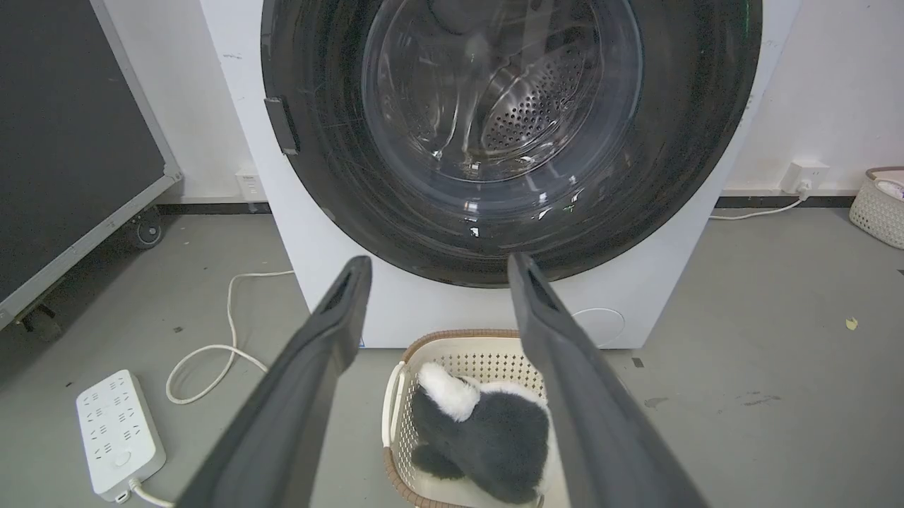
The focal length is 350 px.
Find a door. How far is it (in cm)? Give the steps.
Pixel: (317, 107)
Endpoints: (279, 144), (727, 144)
Size in the image = 727 - 279 = 448 px
Actual size ~ 47.6 cm
Distance from the camera = focal length * actual size / size in the image = 350 * 47.6 / 448 = 37.2 cm
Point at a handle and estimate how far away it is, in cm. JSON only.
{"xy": [283, 125], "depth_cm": 36.0}
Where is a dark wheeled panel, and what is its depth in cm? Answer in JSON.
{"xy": [70, 141], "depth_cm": 73.9}
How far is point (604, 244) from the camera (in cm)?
43.5
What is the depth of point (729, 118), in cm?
33.2
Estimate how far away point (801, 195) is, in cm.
97.4
